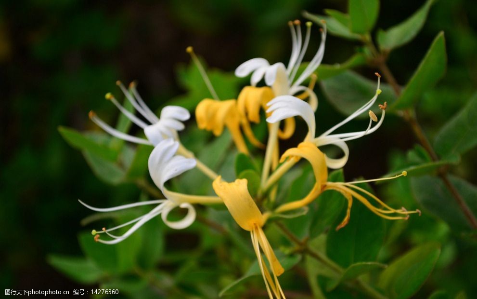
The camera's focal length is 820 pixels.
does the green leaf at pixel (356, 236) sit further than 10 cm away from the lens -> yes
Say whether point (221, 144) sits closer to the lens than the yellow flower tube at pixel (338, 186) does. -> no
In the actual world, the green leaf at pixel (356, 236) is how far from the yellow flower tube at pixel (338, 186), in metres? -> about 0.022 m
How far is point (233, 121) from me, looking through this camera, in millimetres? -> about 246 mm
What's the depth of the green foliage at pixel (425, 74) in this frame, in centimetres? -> about 22.7 cm
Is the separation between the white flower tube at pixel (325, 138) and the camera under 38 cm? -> yes
